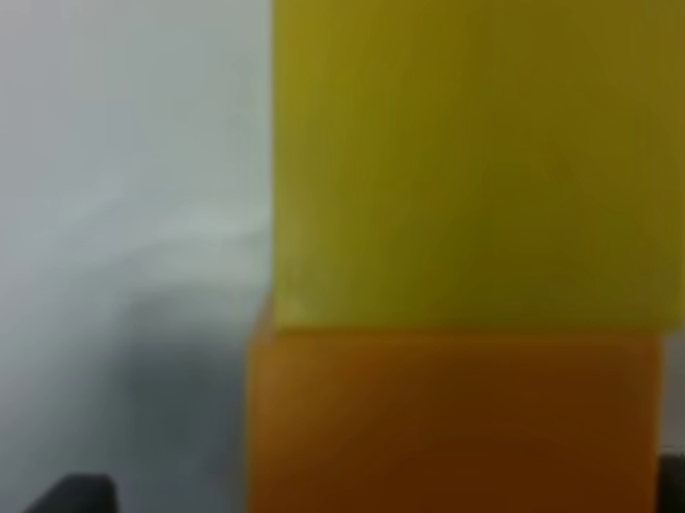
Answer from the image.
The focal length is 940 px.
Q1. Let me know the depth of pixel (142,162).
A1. 12.5 centimeters.

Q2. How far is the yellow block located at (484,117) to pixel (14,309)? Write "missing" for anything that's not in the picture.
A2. 7.0 centimeters.

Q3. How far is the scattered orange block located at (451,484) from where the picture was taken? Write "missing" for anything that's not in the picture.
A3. 10.4 centimeters.

